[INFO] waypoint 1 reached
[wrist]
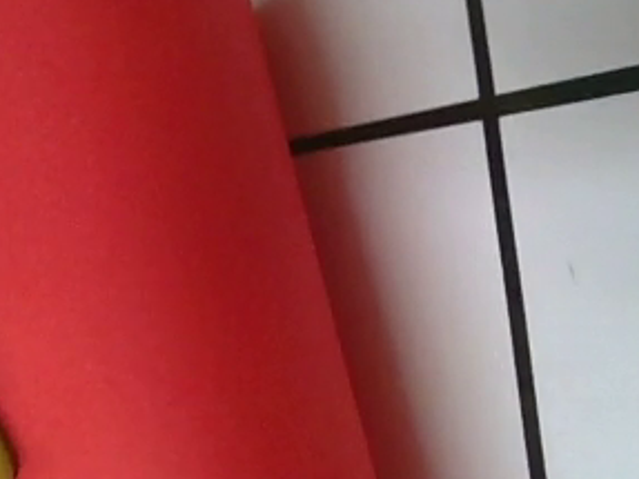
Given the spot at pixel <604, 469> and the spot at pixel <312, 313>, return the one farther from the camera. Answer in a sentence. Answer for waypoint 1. Comparing how far the spot at pixel <604, 469> and the spot at pixel <312, 313> are from the camera, the farther is the spot at pixel <312, 313>.
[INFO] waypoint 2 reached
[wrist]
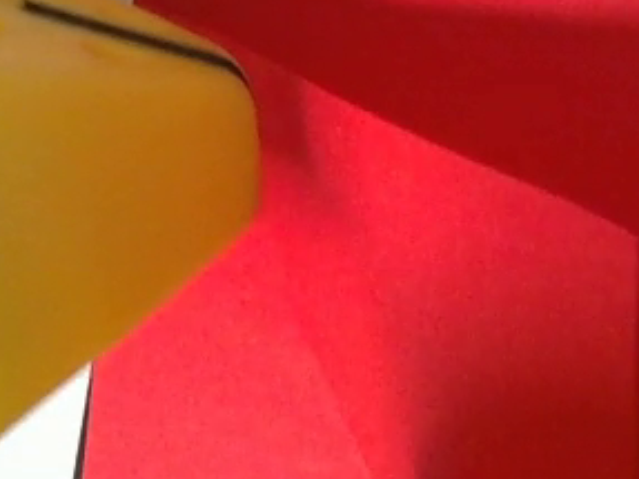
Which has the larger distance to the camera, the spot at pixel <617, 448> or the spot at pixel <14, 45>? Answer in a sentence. Looking at the spot at pixel <617, 448> and the spot at pixel <14, 45>, the one further back is the spot at pixel <617, 448>.
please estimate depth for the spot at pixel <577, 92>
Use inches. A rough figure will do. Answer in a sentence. The distance from the camera to the spot at pixel <577, 92> comes out to 4 in.
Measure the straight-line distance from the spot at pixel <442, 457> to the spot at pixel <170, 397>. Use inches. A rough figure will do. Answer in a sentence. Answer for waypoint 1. The segment joining the spot at pixel <442, 457> and the spot at pixel <170, 397> has a length of 2 in.
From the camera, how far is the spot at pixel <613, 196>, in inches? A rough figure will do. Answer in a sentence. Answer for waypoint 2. By my estimate, the spot at pixel <613, 196> is 4 in from the camera.
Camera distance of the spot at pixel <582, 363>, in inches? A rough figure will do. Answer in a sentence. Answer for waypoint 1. Seen from the camera, the spot at pixel <582, 363> lies at a depth of 6 in.
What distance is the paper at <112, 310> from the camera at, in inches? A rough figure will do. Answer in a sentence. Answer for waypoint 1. The picture puts the paper at <112, 310> at a depth of 6 in.
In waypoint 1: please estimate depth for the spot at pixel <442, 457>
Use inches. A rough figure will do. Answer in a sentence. From where the picture was taken, the spot at pixel <442, 457> is about 7 in away.
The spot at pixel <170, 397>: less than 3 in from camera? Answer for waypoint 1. Nope
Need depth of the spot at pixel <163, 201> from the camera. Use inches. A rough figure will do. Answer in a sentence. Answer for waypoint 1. The distance between the lens and the spot at pixel <163, 201> is 7 in.
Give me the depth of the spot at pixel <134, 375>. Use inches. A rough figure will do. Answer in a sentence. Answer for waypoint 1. The spot at pixel <134, 375> sits 6 in from the camera.
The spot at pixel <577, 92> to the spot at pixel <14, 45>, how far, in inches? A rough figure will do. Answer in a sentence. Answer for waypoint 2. The straight-line distance between the spot at pixel <577, 92> and the spot at pixel <14, 45> is 2 in.
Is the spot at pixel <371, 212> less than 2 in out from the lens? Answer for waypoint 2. Nope
